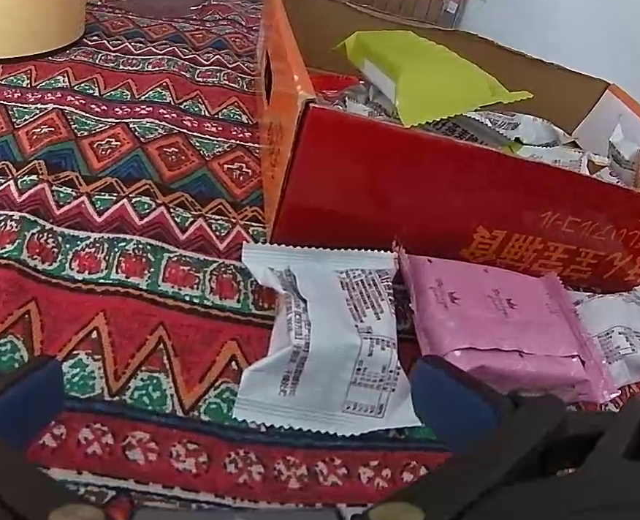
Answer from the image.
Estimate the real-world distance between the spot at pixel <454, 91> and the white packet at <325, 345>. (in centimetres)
around 11.1 centimetres

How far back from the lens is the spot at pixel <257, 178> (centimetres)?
around 27.6 centimetres

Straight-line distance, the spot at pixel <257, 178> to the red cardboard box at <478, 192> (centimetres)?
around 11.4 centimetres

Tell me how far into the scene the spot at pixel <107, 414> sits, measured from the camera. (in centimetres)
around 15.0 centimetres

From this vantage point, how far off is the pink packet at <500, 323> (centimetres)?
around 20.5 centimetres

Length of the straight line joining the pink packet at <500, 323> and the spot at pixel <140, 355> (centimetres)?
around 13.4 centimetres

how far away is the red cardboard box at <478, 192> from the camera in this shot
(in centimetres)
around 21.8 centimetres

